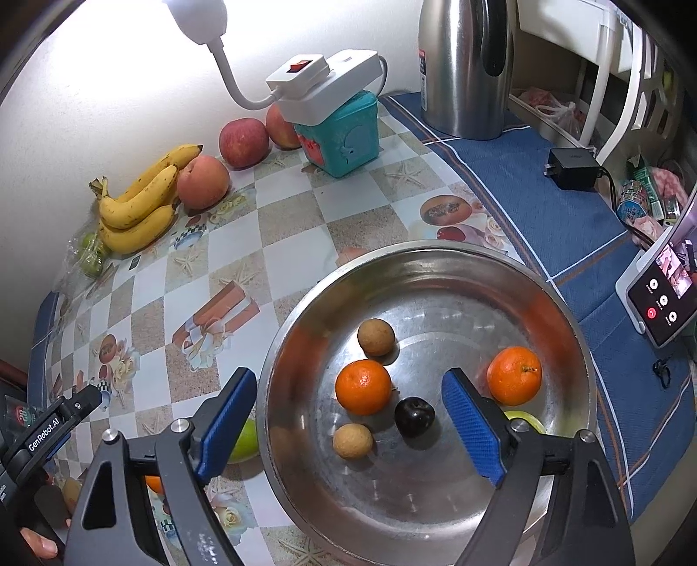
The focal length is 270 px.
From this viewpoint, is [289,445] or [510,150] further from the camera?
[510,150]

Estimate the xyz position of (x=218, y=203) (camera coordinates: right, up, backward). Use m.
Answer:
(-0.168, 0.125, -0.305)

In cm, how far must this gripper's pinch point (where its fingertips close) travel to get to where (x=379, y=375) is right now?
3.5

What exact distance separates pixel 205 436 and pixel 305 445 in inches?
4.64

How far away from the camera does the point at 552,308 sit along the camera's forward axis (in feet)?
0.497

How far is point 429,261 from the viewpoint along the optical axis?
19.0cm

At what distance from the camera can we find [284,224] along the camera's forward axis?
0.261 meters

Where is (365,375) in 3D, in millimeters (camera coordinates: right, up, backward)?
(11, -46, -158)

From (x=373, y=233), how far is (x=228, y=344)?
16.4 centimetres

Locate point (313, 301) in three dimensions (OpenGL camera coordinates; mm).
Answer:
(-23, -1, -184)

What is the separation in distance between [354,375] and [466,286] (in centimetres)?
10.9

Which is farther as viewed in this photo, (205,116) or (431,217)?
(205,116)

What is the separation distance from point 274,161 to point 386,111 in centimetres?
19.2

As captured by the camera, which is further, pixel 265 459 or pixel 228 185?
pixel 228 185

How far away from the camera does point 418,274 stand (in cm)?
19.6

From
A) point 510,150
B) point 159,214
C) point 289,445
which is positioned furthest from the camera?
point 159,214

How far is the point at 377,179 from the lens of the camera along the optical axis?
26.9cm

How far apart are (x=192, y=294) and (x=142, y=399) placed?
13.2cm

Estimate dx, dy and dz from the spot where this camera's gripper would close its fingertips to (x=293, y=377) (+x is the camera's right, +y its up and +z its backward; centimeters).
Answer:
(-3.8, -1.8, -4.9)

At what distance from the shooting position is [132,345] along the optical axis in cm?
23.9

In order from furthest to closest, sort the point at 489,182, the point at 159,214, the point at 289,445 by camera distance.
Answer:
the point at 159,214 > the point at 489,182 > the point at 289,445

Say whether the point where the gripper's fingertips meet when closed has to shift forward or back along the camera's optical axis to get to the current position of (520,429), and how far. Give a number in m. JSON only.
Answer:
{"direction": "back", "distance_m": 0.066}

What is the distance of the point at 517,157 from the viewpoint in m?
0.257

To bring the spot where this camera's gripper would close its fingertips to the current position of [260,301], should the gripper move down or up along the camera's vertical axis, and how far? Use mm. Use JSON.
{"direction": "up", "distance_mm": 35}

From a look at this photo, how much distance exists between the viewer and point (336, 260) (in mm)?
230

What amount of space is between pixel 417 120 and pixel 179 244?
37.2 centimetres

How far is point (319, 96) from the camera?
17.8 centimetres
